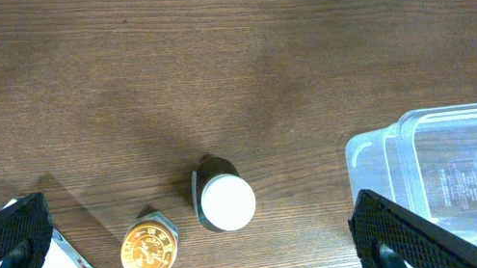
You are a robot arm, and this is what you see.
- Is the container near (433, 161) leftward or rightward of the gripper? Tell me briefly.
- It's right for the container near (433, 161).
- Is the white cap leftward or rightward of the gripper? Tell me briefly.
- It's right for the white cap.
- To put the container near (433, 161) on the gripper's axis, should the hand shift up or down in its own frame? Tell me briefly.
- It's down.
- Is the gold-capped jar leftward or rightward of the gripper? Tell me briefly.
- It's left for the gold-capped jar.
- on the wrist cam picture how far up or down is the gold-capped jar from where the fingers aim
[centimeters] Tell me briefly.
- 12.3 centimetres down in the wrist view.
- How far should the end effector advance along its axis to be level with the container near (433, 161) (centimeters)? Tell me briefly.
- That'd be 17.6 centimetres.
